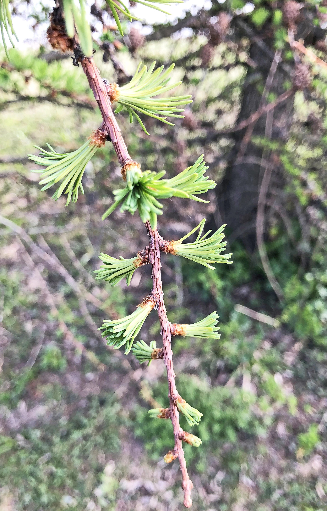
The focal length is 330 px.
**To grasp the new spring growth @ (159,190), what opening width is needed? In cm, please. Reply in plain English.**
The width across the new spring growth @ (159,190) works out to 1.8 centimeters.

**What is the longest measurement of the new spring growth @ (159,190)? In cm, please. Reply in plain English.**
The maximum extent of the new spring growth @ (159,190) is roughly 3.6 centimeters.

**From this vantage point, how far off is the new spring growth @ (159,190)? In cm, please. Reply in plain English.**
Relative to the camera, the new spring growth @ (159,190) sits at a depth of 10.9 centimeters.

